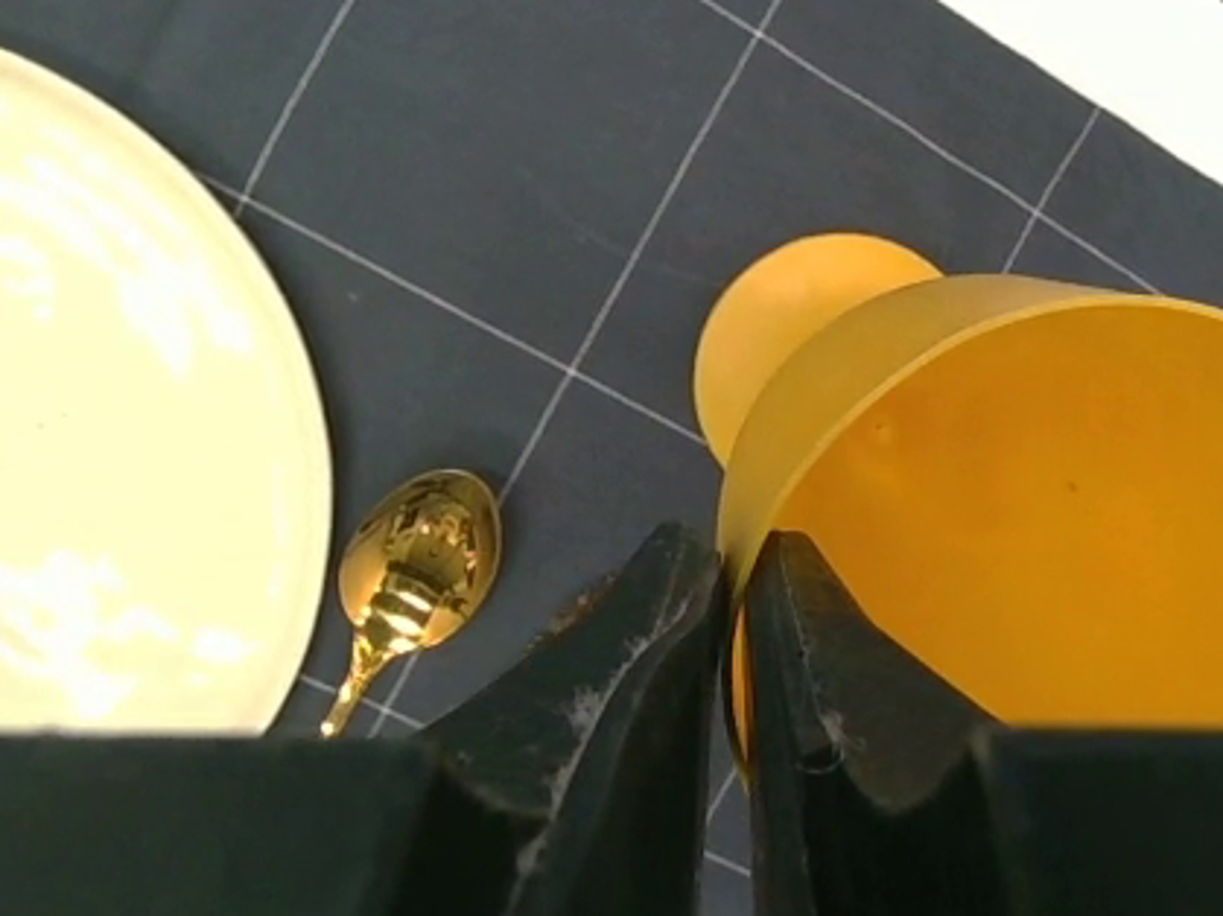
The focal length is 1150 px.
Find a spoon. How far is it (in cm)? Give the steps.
Pixel: (421, 558)
Opposite edges: (344, 551), (437, 644)
Size in pixels = √((437 - 344)² + (644 - 551)²) = 132 px
Actual size ≈ 3.0 cm
Distance from the camera = focal length · actual size / size in pixels = 1150 · 3.0 / 132 = 26.1 cm
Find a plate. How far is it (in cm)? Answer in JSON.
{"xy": [77, 485], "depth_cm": 25.9}
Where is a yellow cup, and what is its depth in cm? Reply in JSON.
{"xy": [1110, 506], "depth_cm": 17.6}
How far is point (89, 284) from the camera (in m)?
0.256
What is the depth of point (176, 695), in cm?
26.7
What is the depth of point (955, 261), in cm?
30.3
